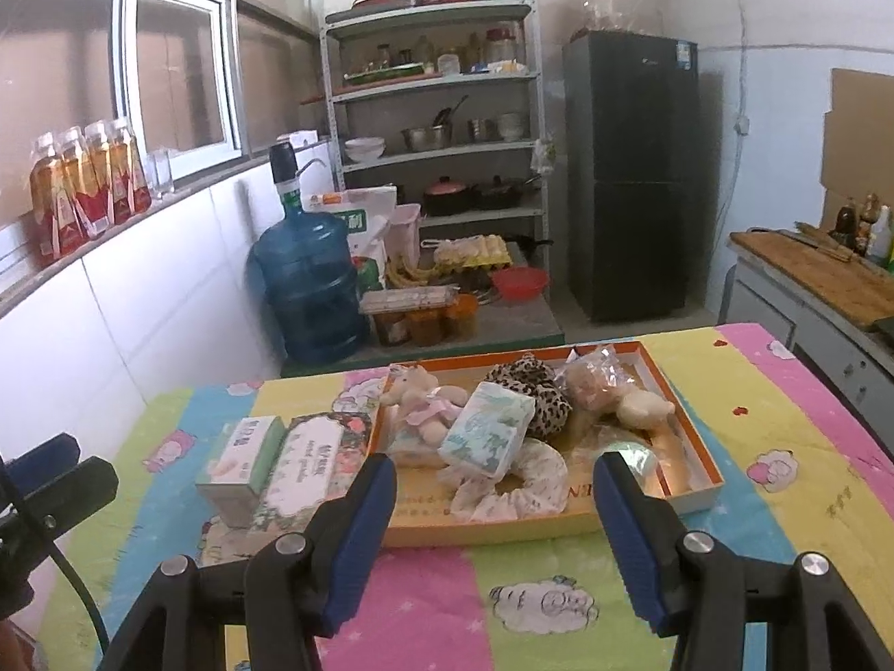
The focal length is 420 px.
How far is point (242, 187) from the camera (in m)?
0.903
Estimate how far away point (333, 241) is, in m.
0.988
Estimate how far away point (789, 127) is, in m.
1.248
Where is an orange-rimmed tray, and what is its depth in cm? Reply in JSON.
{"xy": [695, 460], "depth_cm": 34.1}
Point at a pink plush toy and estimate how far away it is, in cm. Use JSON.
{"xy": [428, 408], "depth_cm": 36.0}
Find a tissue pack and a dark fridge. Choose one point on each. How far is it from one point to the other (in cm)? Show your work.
Tissue pack: pixel (486, 432), depth ≈ 32.4 cm
Dark fridge: pixel (630, 171), depth ≈ 177.8 cm
Gap across the image ≈ 108.9 cm
Depth gap = 177.8 - 32.4 = 145.4 cm
Distance = sqrt(gap across the image^2 + depth gap^2) = sqrt(108.9^2 + 145.4^2) = 181.7 cm
